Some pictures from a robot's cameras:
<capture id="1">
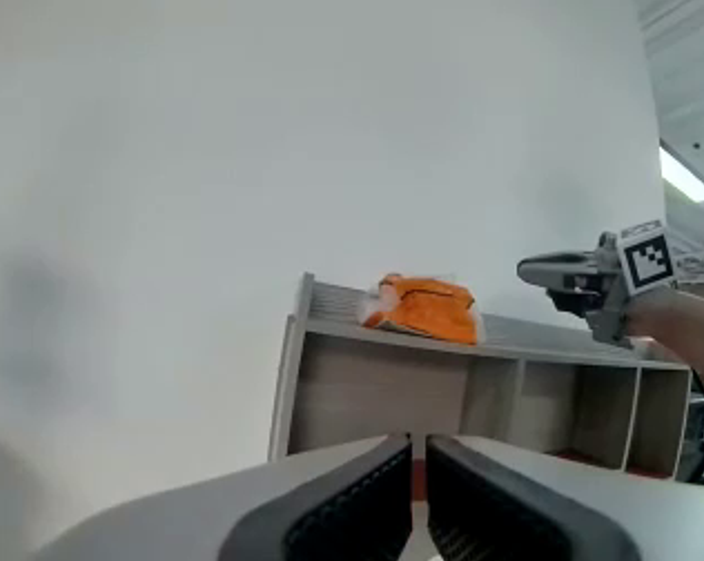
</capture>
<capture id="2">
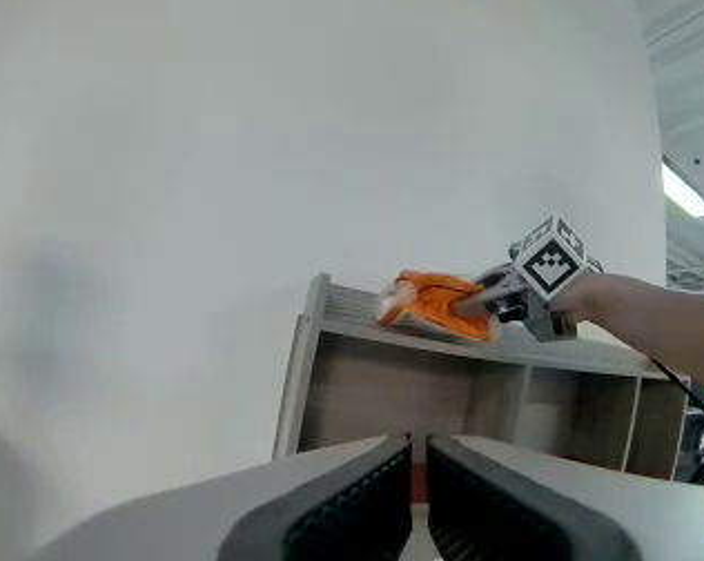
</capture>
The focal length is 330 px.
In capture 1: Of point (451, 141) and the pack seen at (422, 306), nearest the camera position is the pack seen at (422, 306).
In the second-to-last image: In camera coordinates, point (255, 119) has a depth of 0.507 metres.
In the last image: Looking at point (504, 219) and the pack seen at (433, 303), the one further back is point (504, 219).
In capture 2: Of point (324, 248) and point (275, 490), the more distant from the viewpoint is point (324, 248).
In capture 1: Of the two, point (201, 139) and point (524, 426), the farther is point (524, 426).
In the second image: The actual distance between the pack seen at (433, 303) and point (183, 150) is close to 0.439 metres.
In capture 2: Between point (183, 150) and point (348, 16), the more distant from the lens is point (348, 16).
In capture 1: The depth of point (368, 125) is 0.546 metres.
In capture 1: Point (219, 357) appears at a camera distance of 0.478 metres.
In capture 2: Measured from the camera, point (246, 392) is 0.479 metres away.
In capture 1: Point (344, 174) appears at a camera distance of 0.531 metres.
